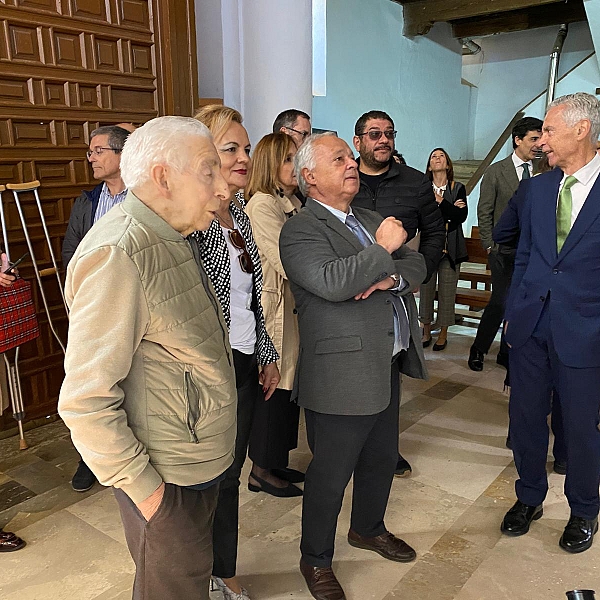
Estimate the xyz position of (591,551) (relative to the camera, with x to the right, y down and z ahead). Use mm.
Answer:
(1165, 1005, 2311)

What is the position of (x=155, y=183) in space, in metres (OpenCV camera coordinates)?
(-0.32, -0.26, 1.27)

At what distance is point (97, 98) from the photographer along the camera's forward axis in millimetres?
3518

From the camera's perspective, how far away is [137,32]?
3.66 m

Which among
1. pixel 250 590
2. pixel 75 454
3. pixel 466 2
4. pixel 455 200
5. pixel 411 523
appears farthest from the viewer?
pixel 466 2

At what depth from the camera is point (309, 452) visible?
10.3 feet

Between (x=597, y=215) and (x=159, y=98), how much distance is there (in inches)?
112

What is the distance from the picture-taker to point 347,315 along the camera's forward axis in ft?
6.15

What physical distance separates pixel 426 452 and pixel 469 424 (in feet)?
1.54

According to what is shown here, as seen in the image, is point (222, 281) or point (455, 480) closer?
point (222, 281)

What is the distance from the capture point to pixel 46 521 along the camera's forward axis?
2.54 meters

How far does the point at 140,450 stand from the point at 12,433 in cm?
256

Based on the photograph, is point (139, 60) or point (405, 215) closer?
point (405, 215)

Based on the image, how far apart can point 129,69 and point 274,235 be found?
6.43ft

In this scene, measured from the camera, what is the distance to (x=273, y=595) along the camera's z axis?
82.1 inches

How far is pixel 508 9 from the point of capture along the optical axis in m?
6.11

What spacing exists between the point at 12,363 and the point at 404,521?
226cm

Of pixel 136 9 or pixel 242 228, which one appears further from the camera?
pixel 136 9

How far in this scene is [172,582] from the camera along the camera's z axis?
1.37m

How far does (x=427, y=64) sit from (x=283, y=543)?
6.30m

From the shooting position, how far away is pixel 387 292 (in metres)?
1.93

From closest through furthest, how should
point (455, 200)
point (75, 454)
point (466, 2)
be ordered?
point (75, 454) → point (455, 200) → point (466, 2)

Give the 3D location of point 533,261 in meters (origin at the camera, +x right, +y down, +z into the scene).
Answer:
(0.93, -0.15, 2.30)
